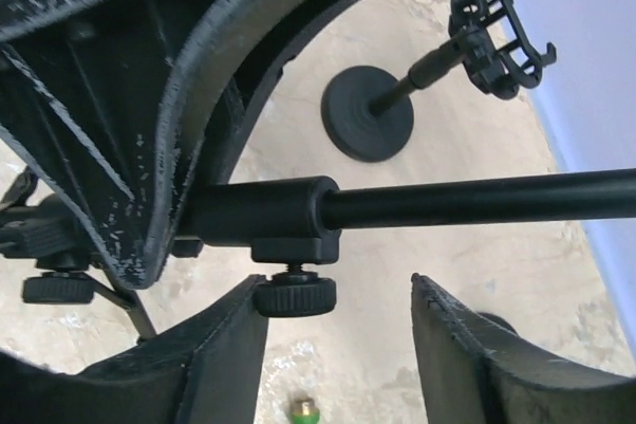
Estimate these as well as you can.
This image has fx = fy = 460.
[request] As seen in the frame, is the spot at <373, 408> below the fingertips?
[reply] Yes.
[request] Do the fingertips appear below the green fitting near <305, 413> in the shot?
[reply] No.
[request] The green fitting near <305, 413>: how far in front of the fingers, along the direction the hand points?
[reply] 66 millimetres.
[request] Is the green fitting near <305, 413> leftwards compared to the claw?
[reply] Yes.
